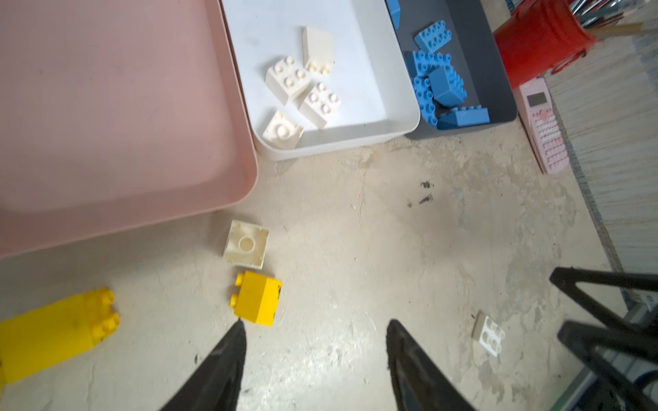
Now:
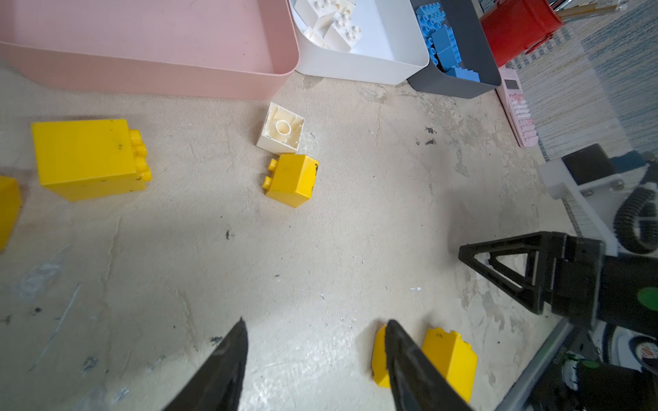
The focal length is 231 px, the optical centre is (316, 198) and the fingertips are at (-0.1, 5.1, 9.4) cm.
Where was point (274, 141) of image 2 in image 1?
[238, 260]
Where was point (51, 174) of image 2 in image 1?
[15, 372]
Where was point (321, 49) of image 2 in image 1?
[285, 153]
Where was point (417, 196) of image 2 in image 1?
[406, 269]
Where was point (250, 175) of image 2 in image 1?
[218, 291]
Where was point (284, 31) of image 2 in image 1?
[244, 142]
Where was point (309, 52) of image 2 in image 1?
[273, 155]
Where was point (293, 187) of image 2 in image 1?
[255, 316]
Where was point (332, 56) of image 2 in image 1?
[300, 150]
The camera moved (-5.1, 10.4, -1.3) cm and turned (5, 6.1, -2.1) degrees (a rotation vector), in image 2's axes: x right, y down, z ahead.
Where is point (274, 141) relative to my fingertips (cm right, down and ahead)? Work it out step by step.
Same point in image 1: (238, 260)
Lens distortion: small
Without the rotation = (238, 260) rotated by (-5, -6.1, 2.1) degrees = (204, 282)
Parallax in y = 282 - 141 = 141 px
Pixels from centre = 282 - 198 = 84 px
Depth = (focal length * move down - pixels from centre * move ahead) / parallax = (231 * 10.4 - 84 * (-1.3)) / 141 = (2402.4 - (-109.2)) / 141 = 2511.6 / 141 = 17.8 cm
Right of the camera: about -3.2 cm
Down from the camera: about -4.1 cm
Offset = (right, down, depth) - fingertips = (-3.2, -4.1, 17.8) - (-0.1, 5.1, 9.4) = (-3.1, -9.2, 8.4) cm
If I closed now, would that point be between the fingertips? no
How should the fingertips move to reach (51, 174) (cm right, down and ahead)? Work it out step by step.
Same point in image 1: (15, 372)
Lens distortion: small
Without the rotation = (15, 372) rotated by (-5, -6.1, 2.1) degrees = (-103, 427)
Parallax in y = 427 - 174 = 253 px
Pixels from centre = 427 - 198 = 229 px
Depth = (focal length * move down - pixels from centre * move ahead) / parallax = (231 * 10.4 - 229 * (-1.3)) / 253 = (2402.4 - (-297.7)) / 253 = 2700.1 / 253 = 10.7 cm
Right of the camera = (x - centre x) * depth / focal length = (51 - 316) * 10.7 / 231 = -12.3 cm
Down from the camera = (y - centre y) * depth / focal length = (174 - 198) * 10.7 / 231 = -1.1 cm
Offset = (right, down, depth) - fingertips = (-12.3, -1.1, 10.7) - (-0.1, 5.1, 9.4) = (-12.2, -6.2, 1.3) cm
If I closed now, would that point be between the fingertips? no
